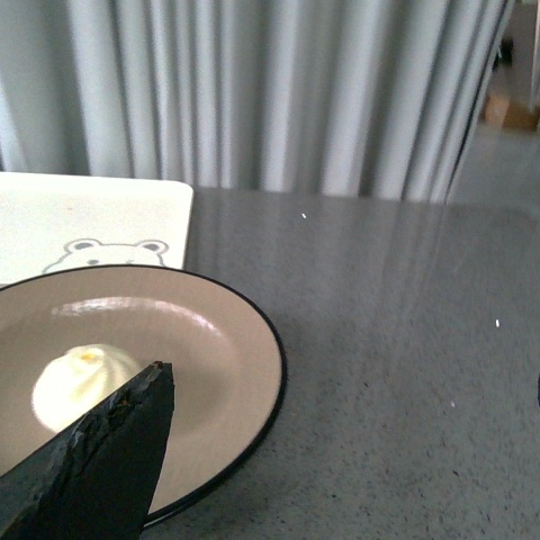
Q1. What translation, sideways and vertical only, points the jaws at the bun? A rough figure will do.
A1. 131 millimetres left and 99 millimetres down.

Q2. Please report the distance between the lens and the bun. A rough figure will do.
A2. Approximately 236 millimetres.

